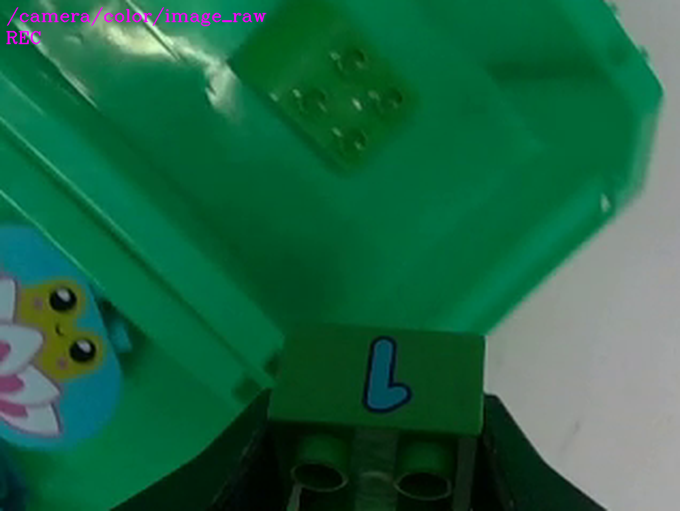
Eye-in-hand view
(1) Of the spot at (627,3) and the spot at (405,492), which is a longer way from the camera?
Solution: spot at (627,3)
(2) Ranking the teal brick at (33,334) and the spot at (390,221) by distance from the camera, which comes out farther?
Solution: spot at (390,221)
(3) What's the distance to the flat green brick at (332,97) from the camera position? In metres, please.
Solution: 0.246
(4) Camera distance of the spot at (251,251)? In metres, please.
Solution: 0.268
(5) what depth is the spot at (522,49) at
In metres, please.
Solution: 0.232
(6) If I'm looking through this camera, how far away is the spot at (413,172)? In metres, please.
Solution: 0.273
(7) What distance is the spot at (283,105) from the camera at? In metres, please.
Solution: 0.244
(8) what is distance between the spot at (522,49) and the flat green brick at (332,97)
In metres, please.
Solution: 0.056
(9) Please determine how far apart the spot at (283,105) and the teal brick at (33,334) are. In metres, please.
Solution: 0.092
